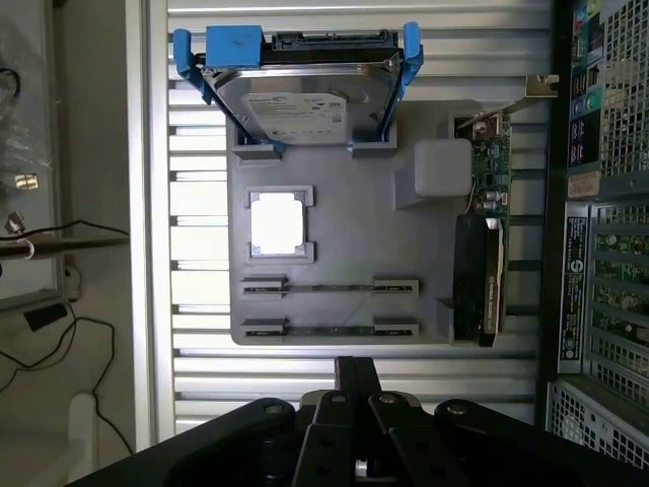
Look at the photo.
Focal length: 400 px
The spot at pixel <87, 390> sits 1307 mm from the camera.
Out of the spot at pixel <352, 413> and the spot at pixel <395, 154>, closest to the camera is the spot at pixel <352, 413>.
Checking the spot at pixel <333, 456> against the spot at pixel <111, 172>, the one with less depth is the spot at pixel <333, 456>.
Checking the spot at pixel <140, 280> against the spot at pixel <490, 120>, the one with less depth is the spot at pixel <490, 120>.
